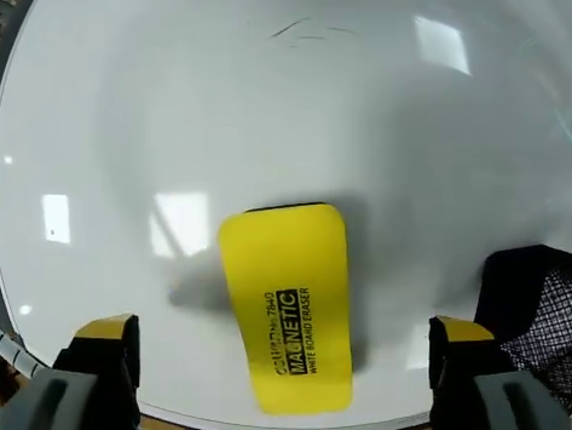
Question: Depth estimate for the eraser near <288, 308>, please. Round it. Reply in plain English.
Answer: The camera is separated from the eraser near <288, 308> by 4 inches.

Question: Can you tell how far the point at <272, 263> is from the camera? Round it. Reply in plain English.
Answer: The image puts the point at <272, 263> at a depth of 4 inches.

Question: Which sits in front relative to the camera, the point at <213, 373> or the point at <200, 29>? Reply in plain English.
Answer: Of the point at <213, 373> and the point at <200, 29>, the one in front from the camera's view is the point at <200, 29>.

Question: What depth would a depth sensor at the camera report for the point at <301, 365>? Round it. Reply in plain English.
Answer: The point at <301, 365> lies at roughly 4 inches from the camera.

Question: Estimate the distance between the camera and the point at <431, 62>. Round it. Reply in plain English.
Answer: Seen from the camera, the point at <431, 62> lies at a depth of 4 inches.

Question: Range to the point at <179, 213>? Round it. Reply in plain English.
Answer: The point at <179, 213> sits 5 inches from the camera.

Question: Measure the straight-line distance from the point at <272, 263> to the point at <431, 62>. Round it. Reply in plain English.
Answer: Straight-line distance, the point at <272, 263> to the point at <431, 62>: 5 inches.

